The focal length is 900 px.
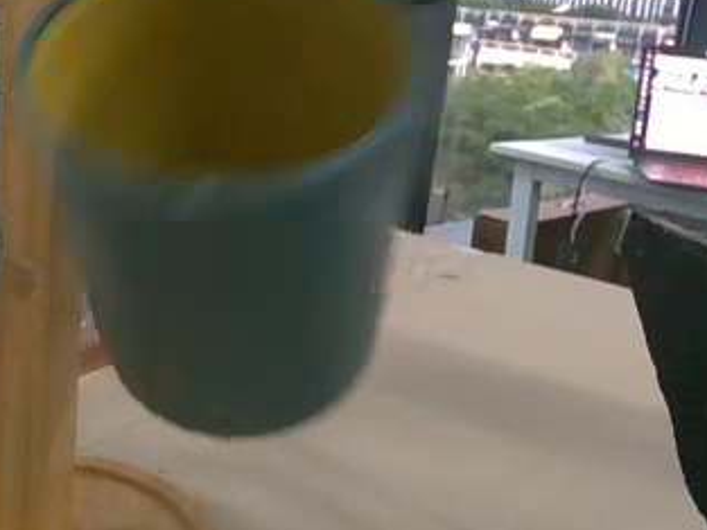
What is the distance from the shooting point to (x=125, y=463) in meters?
0.330

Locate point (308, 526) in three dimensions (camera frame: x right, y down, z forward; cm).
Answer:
(-1.8, 9.8, 34.5)

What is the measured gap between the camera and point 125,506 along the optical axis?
0.312m

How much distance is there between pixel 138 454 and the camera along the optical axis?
370mm

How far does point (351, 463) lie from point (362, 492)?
2.2cm

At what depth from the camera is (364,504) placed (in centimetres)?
36.6

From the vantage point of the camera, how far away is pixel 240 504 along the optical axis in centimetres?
35.1

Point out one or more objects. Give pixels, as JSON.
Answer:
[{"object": "mug", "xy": [220, 188]}]

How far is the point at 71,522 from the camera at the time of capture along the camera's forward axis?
28.6 centimetres

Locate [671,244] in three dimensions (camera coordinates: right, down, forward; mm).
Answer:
(32, -2, 96)

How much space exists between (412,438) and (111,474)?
0.150 meters

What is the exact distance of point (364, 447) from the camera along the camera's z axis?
0.406 m

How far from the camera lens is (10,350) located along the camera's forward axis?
255 mm
